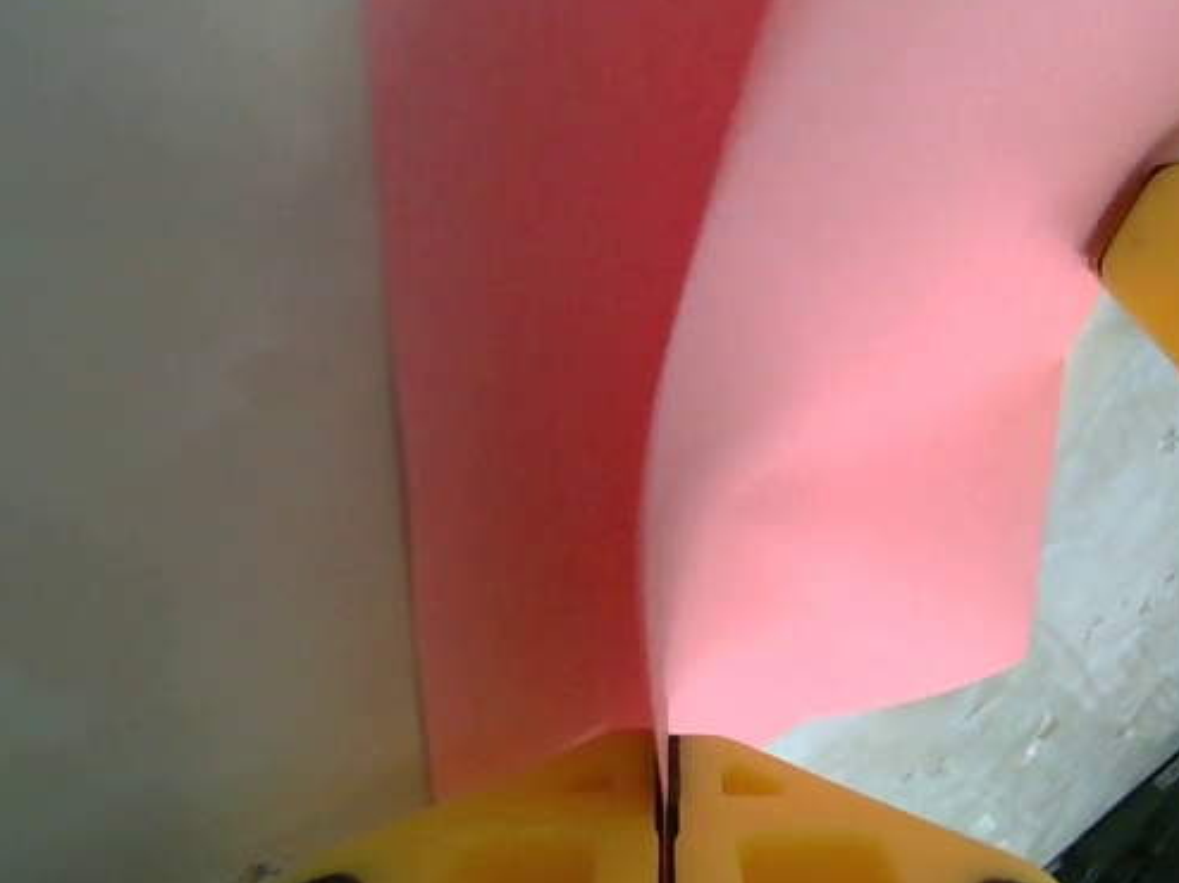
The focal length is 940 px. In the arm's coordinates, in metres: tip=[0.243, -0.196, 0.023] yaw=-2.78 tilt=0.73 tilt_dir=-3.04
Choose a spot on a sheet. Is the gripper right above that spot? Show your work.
Sheet: at (869, 335)
Spot straight below the gripper: (621, 730)
Gap right in the picture ≈ 0.033 m
Gap up in the picture ≈ 0.036 m
Picture right, in the arm's axes = (cos(yaw), sin(yaw)) = (cos(-2.78), sin(-2.78)) = (-0.935, -0.354)
Picture up, in the arm's axes = (-sin(yaw), cos(yaw)) = (0.354, -0.935)
Move = gap right × picture right + gap up × picture up = 0.033 × (-0.935, -0.354) + 0.036 × (0.354, -0.935) = (-0.018, -0.045) m
Goal = tip + move = (0.243, -0.196) + (-0.018, -0.045) = (0.225, -0.241) m
Distance to move = √((-0.018)² + (-0.045)²) = 0.048 m
Lined up (within 0.02 m)? 0.048 ≥ 0.02, so no
